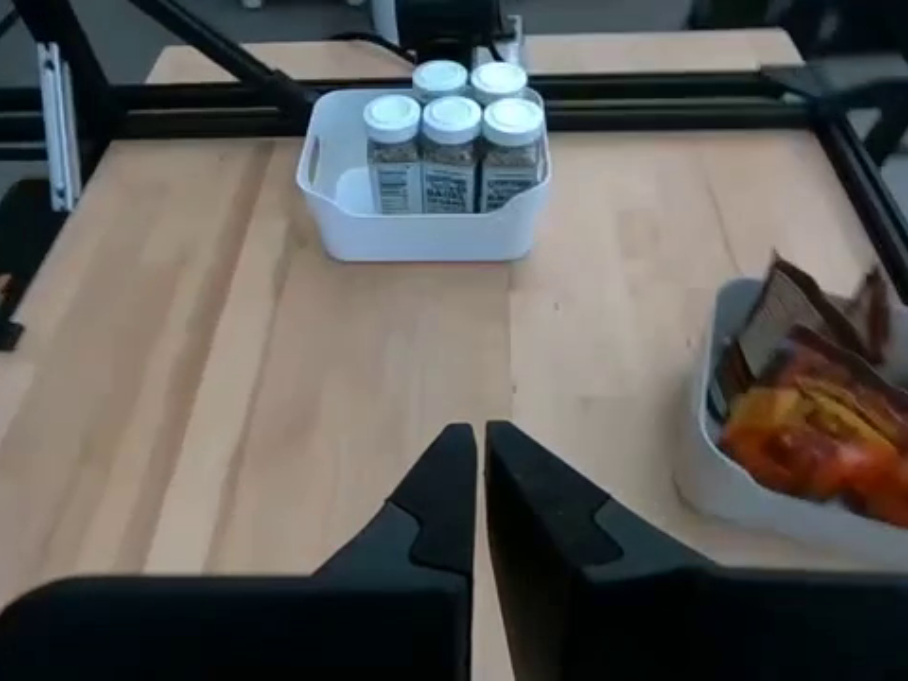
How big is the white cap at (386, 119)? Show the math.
Real span ≈ 4.2 cm
Opposite edges: (364, 119), (419, 119)
Apparent span = 419 - 364 = 55 px
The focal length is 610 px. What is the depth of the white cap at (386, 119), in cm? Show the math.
Distance from the camera = focal length * real span / apparent span = 610 * 4.2 / 55 = 46.6 cm
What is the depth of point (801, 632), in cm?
3.5
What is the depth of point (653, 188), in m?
0.56
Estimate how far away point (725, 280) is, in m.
0.49
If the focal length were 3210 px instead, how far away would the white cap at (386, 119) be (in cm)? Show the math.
Distance from the camera = focal length * real span / apparent span = 3210 * 4.2 / 55 = 245.1 cm
